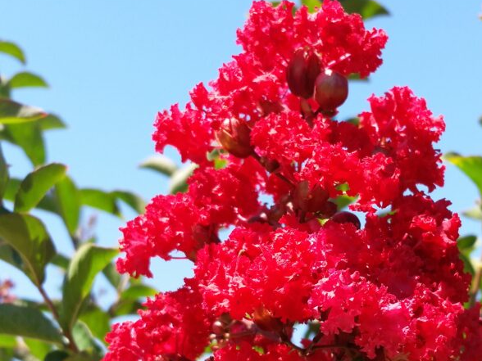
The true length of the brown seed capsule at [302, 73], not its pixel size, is 1.2 cm.
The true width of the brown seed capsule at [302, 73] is 0.8 cm.
